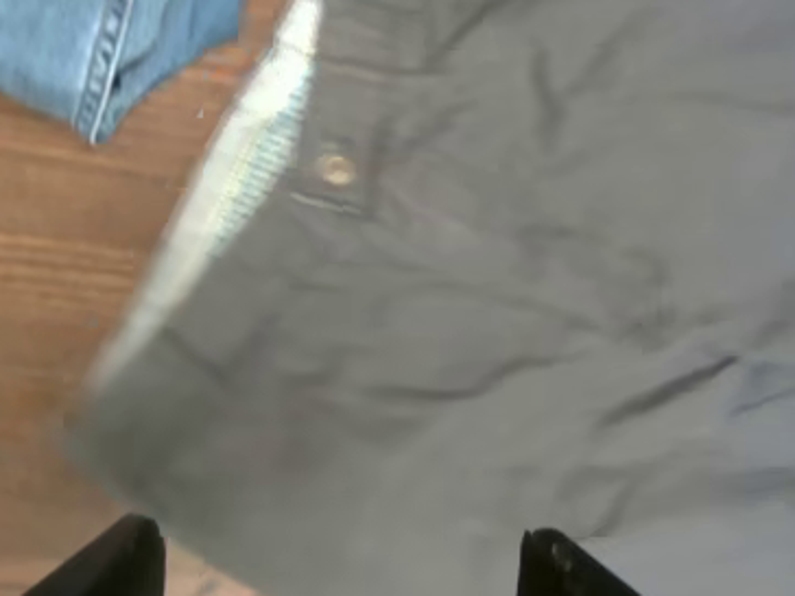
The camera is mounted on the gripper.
Operator: are the fingers sitting to the left of the grey cloth @ [627, 302]? Answer in JSON.
Robot: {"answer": true}
Operator: is the grey cloth @ [627, 302] left or right of the button @ [337, 169] in this picture? Answer in JSON.
Robot: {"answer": "right"}
Operator: In the image, to move the button @ [337, 169] to the grey cloth @ [627, 302], is the direction down or up? Answer in JSON.
Robot: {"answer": "down"}
